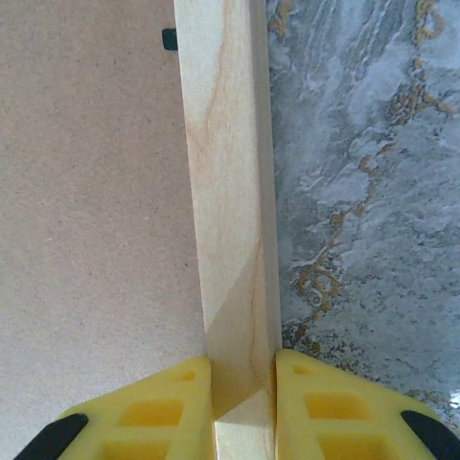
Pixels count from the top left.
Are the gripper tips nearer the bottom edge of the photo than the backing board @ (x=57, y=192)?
Yes
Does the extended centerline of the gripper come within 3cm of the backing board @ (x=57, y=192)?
No
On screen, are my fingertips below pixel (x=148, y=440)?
No
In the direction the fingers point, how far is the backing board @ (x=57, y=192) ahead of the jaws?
About 3.5cm
